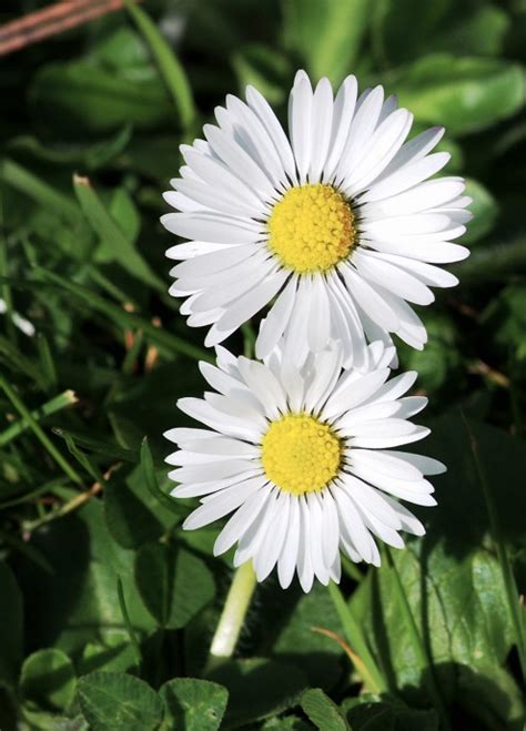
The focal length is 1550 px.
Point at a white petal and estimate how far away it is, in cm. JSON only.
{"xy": [301, 123], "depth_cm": 12.4}
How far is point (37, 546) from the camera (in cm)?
14.3
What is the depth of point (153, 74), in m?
0.18
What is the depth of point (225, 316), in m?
0.12
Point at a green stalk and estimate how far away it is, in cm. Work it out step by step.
Location: (357, 642)
Edges: (331, 581), (381, 692)
Size in pixels = √((381 - 331)² + (692 - 581)²) = 122 px
Actual size ≈ 1.0 cm
Depth = focal length · actual size / size in pixels = 1550 · 1.0 / 122 = 12.7 cm
